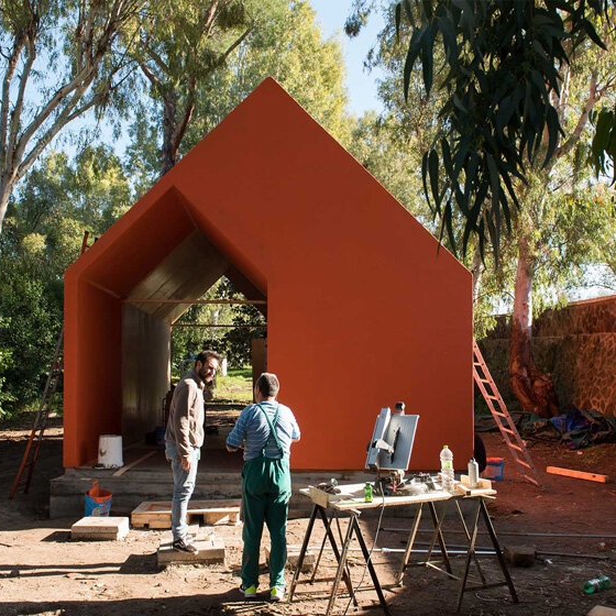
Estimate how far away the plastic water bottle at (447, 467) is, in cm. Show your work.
Edges: (445, 445), (448, 490)
Real size ≈ 36.0 cm
Size in the image = √((448 - 445)² + (490 - 445)²) = 45 px
Focal length ≈ 670 px
Depth = focal length × real size / size in the image = 670 × 36.0 / 45 = 536.0 cm
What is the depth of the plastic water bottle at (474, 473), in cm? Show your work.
Edges: (473, 458), (473, 488)
Real size ≈ 24.0 cm
Size in the image = 488 - 458 = 30 px
Depth = focal length × real size / size in the image = 670 × 24.0 / 30 = 536.0 cm
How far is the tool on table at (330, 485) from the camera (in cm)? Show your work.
Edges: (316, 487), (339, 487)
Real size ≈ 17.9 cm
Size in the image = 339 - 316 = 23 px
Depth = focal length × real size / size in the image = 670 × 17.9 / 23 = 521.4 cm
